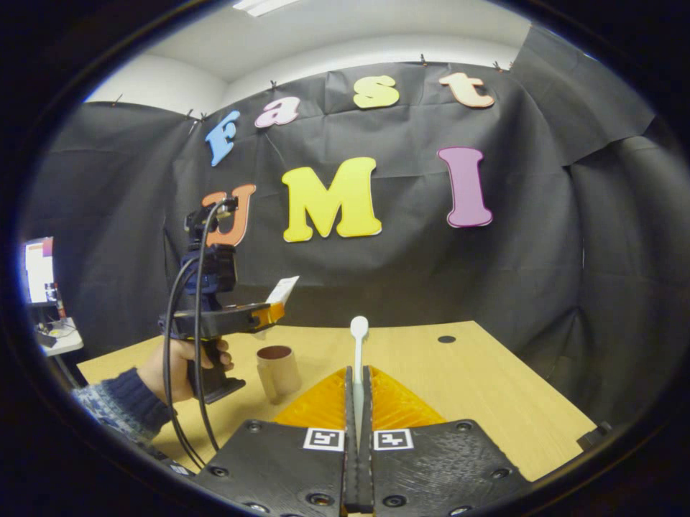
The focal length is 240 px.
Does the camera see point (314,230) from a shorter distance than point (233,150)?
yep
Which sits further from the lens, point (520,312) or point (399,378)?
point (520,312)
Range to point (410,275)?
72 centimeters
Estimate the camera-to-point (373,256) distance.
75 centimeters
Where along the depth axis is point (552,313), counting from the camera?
55 centimeters
